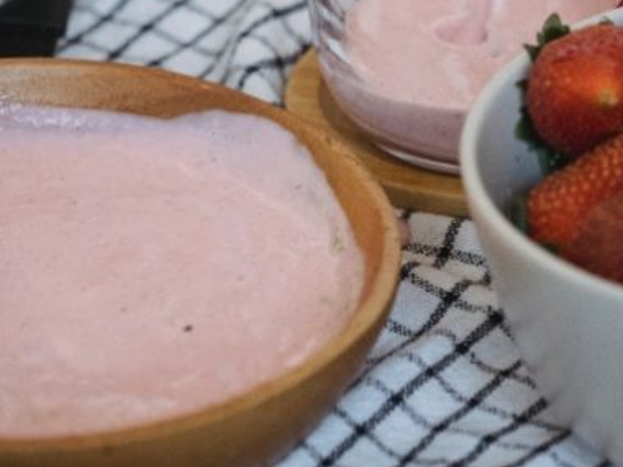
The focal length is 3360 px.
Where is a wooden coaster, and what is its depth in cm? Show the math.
Position in the image: (368, 153)
Endpoints: (289, 77), (464, 215)
Size in the image = √((464 − 289)² + (215 − 77)²) = 223 px
True size ≈ 5.3 cm
Distance from the camera = focal length × true size ÷ size in the image = 3360 × 5.3 ÷ 223 = 79.9 cm
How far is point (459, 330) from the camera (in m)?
0.743
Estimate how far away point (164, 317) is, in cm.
70.3
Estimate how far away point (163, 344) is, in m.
0.696
